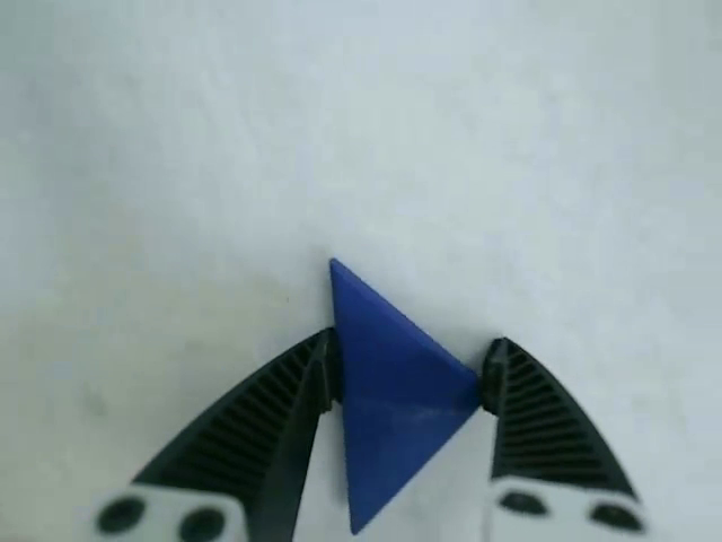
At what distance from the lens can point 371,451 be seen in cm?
13.6

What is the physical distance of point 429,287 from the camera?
13.9 cm

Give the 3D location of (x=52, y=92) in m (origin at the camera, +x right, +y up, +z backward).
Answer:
(-0.078, 0.044, -0.133)

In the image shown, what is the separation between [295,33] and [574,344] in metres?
0.11

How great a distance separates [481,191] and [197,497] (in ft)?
0.31

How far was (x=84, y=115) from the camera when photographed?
0.13m

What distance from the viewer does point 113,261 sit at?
0.465 ft

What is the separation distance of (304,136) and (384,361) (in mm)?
61

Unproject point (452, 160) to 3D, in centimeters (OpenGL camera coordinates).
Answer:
(2.5, 2.6, -13.1)

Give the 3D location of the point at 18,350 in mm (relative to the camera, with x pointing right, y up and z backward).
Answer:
(-97, -25, -148)

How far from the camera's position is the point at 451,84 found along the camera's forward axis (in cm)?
12.7

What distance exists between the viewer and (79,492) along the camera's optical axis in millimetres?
155

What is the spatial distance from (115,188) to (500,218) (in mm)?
102

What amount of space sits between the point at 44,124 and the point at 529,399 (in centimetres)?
13.6

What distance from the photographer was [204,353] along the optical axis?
0.480ft

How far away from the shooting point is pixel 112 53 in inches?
5.13

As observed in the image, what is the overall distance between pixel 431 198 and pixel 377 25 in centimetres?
4.4

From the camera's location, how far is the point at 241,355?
0.478 ft
